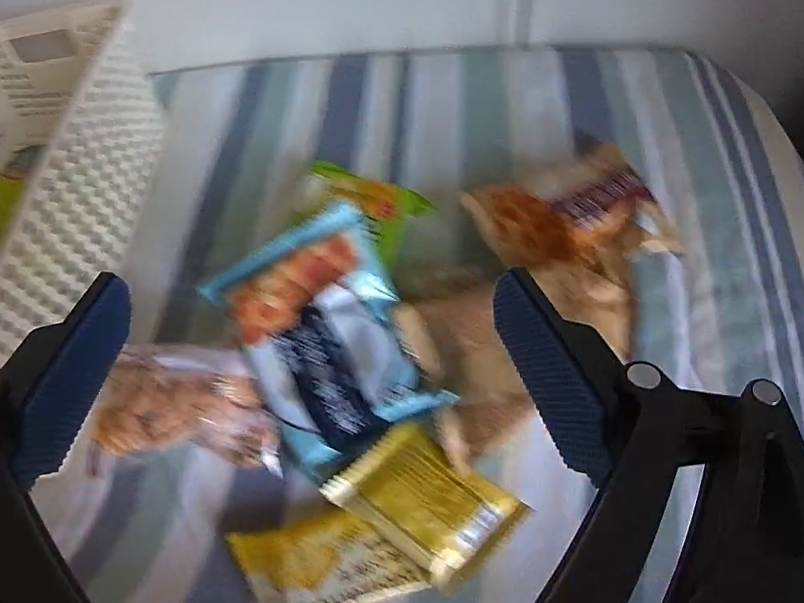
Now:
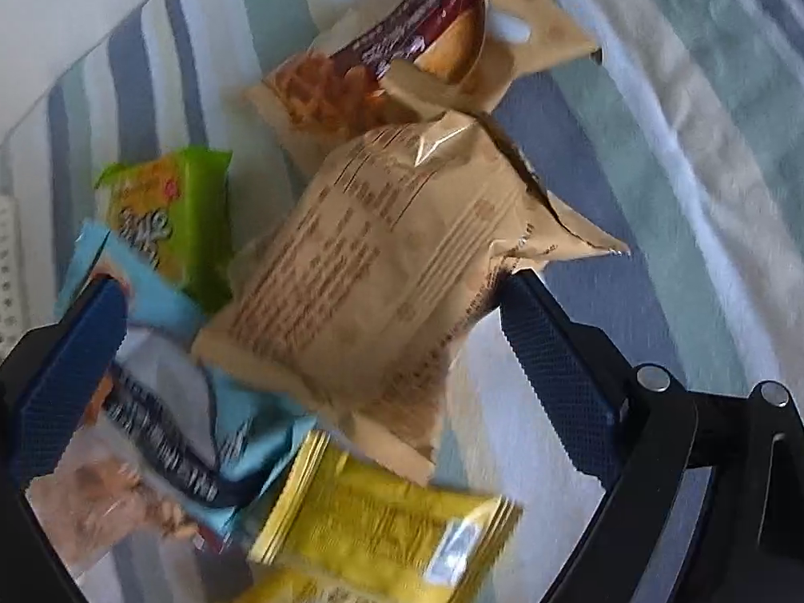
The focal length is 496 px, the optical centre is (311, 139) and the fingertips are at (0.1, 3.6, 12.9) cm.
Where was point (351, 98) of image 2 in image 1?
[552, 235]
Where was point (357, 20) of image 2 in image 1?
[559, 182]
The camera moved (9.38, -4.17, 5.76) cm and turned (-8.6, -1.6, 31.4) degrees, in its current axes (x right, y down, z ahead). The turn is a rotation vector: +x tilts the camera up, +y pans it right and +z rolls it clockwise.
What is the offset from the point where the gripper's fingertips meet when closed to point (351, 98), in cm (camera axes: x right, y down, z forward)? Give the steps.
Same point in image 1: (552, 235)
Lens distortion: too large to triangulate
Depth by eye ≈ 13.5 cm
Right of the camera = (x − centre x) × depth ÷ focal length = (351 − 311) × 13.5 ÷ 496 = 1.1 cm
Down from the camera = (y − centre y) × depth ÷ focal length = (98 − 139) × 13.5 ÷ 496 = -1.1 cm
From the fingertips = (right, down, depth) − fingertips = (1.1, -1.1, 13.5) − (0.1, 3.6, 12.9) = (1.0, -4.7, 0.6) cm
Between the fingers? no
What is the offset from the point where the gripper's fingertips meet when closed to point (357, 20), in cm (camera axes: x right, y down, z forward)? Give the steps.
Same point in image 1: (559, 182)
Lens distortion: too large to triangulate
Depth by eye ≈ 14.7 cm
Right of the camera = (x − centre x) × depth ÷ focal length = (357 − 311) × 14.7 ÷ 496 = 1.4 cm
Down from the camera = (y − centre y) × depth ÷ focal length = (20 − 139) × 14.7 ÷ 496 = -3.5 cm
From the fingertips = (right, down, depth) − fingertips = (1.4, -3.5, 14.7) − (0.1, 3.6, 12.9) = (1.3, -7.1, 1.8) cm
Between the fingers? no
